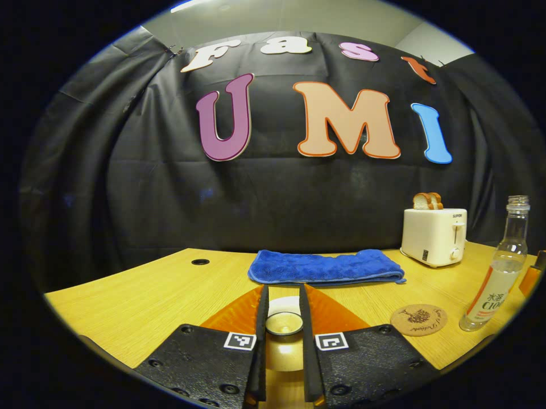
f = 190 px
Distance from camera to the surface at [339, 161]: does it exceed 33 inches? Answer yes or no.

no

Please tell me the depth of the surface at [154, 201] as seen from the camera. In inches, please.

23.5 inches from the camera.

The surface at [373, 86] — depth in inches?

Around 18.8 inches.

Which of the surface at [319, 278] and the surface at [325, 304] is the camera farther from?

That's the surface at [319, 278].

